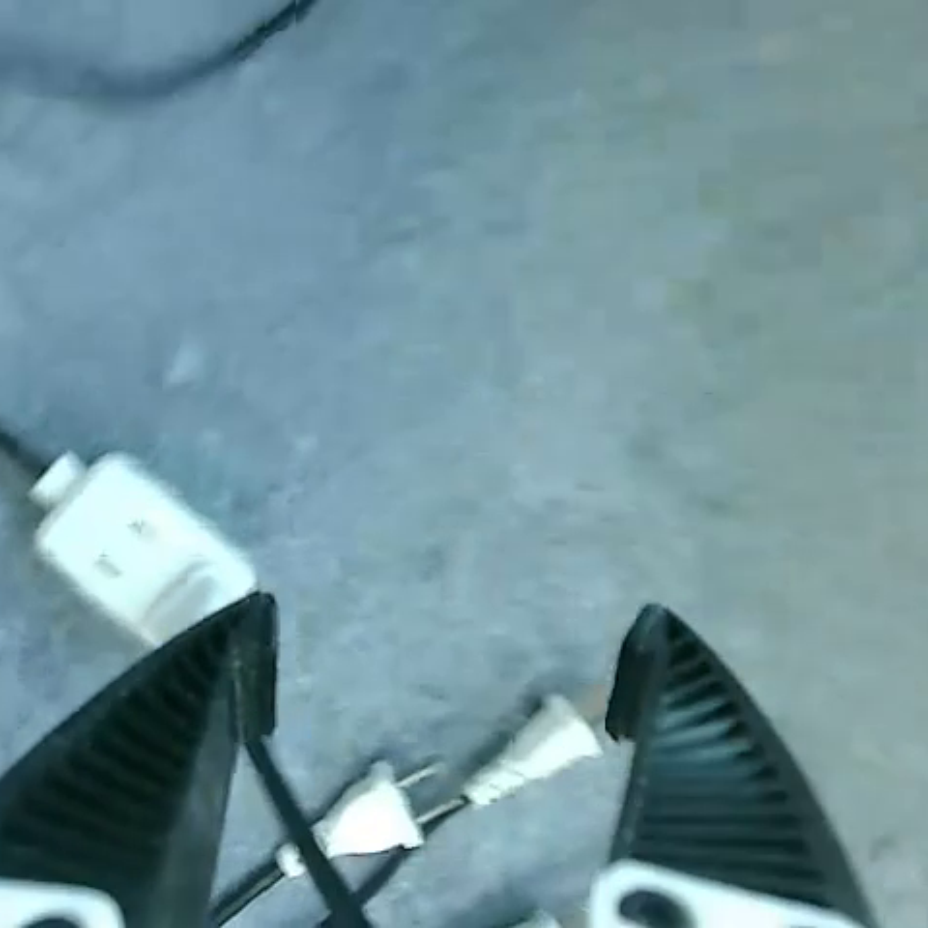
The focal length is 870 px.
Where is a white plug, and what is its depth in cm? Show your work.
Pixel: (118, 532)
Edge pixels: (89, 600), (179, 496)
Apparent span = sqrt((179 - 89)**2 + (600 - 496)**2) = 138 px
Actual span ~ 3.3 cm
Distance = focal length * actual span / apparent span = 870 * 3.3 / 138 = 20.8 cm
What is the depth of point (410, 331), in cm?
22.9
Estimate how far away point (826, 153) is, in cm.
23.8
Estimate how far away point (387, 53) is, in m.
0.212
